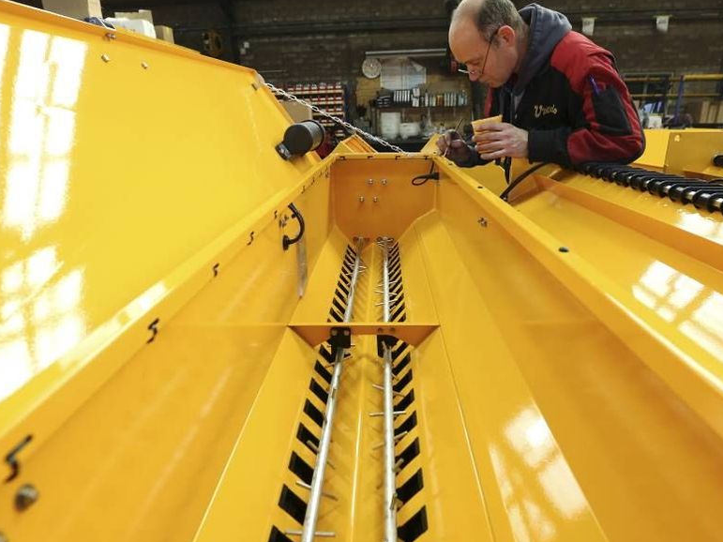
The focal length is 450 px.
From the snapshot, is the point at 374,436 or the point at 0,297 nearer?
the point at 0,297

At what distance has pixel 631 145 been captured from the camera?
5.76 ft

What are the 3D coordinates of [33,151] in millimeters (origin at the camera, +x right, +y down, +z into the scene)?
(-537, -196, 686)

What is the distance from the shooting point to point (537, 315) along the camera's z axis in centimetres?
102

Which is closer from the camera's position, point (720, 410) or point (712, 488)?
point (720, 410)

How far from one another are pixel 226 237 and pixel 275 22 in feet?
29.3

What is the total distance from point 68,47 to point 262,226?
0.58m

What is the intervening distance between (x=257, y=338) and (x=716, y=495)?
0.89 m

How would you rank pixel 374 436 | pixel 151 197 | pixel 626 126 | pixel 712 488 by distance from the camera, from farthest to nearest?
pixel 626 126
pixel 374 436
pixel 151 197
pixel 712 488

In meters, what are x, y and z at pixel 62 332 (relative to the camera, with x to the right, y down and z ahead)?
(-0.36, 0.07, 0.50)

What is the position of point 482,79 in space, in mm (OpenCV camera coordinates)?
(538, -870, 2113)

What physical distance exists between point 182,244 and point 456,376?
0.78 m

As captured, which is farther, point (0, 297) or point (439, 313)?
point (439, 313)

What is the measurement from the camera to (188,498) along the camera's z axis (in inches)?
27.5

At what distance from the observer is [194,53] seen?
4.93 feet

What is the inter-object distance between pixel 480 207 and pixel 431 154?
4.00ft

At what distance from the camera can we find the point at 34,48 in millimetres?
847

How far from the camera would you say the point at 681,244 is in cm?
102

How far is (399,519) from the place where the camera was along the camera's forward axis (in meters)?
0.94

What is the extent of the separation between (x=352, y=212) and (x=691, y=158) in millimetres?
1884

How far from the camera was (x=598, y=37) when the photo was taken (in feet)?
29.0

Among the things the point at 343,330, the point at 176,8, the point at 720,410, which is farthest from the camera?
the point at 176,8

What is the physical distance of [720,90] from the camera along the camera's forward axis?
9.11 m
